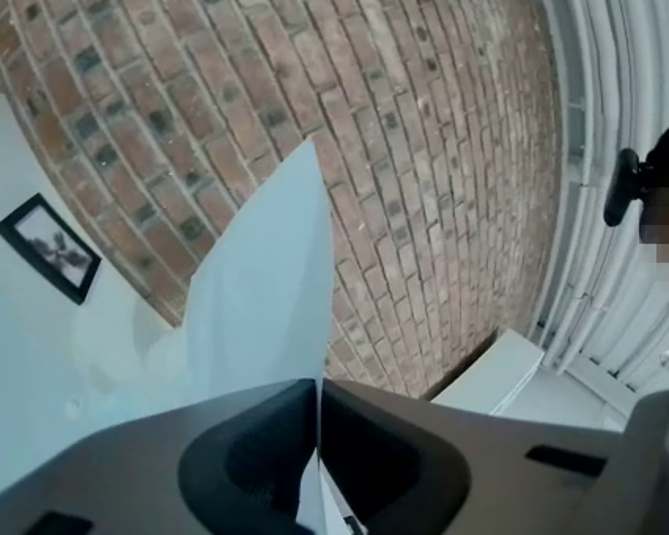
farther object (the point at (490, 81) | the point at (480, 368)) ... point at (480, 368)
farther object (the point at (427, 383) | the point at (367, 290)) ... point at (427, 383)
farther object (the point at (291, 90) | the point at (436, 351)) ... point at (436, 351)
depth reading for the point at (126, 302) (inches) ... 13
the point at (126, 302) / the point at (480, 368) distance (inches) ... 64
